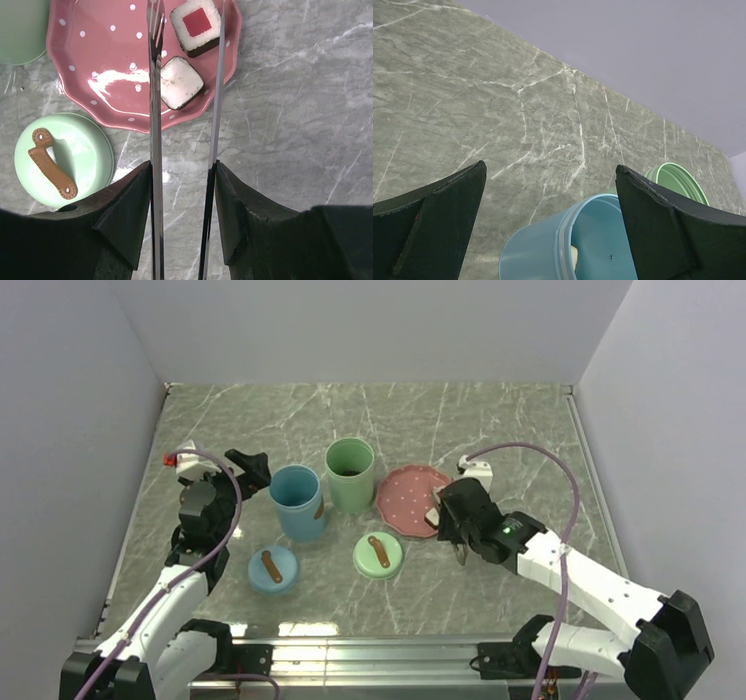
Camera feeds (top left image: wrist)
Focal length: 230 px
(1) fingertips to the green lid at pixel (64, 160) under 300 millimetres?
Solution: Yes.
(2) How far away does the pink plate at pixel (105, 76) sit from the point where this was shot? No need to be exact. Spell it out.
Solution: Two hundred forty-six millimetres.
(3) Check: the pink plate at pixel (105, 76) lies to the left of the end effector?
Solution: Yes.
